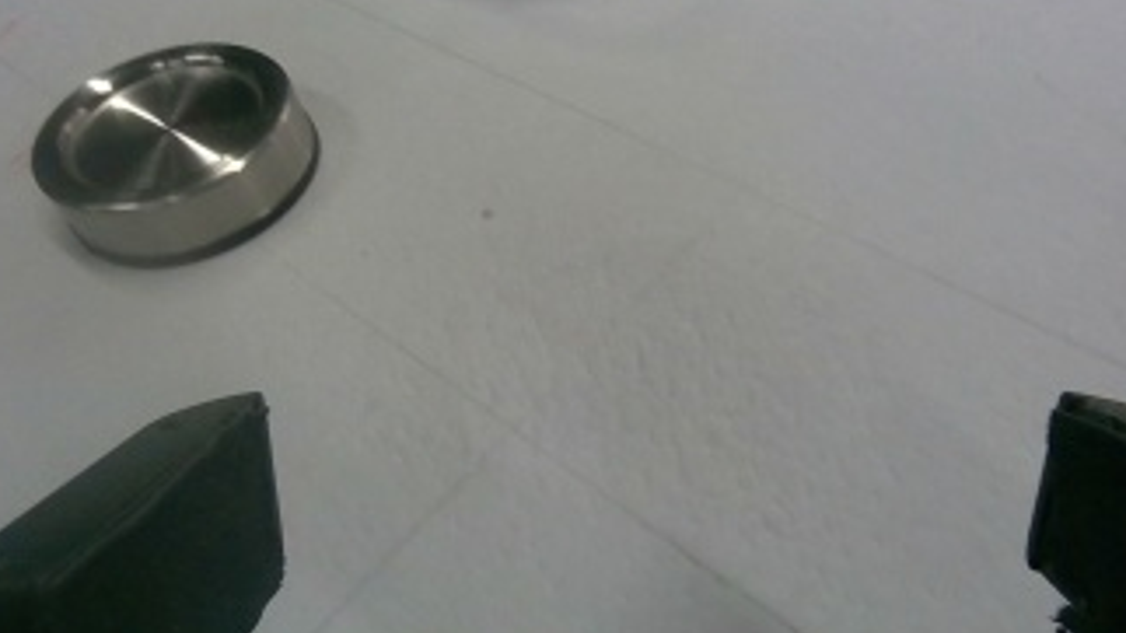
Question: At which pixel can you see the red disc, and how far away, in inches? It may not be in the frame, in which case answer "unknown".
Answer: unknown

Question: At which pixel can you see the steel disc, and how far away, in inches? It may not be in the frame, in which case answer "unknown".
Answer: (173, 148), 8.0 in

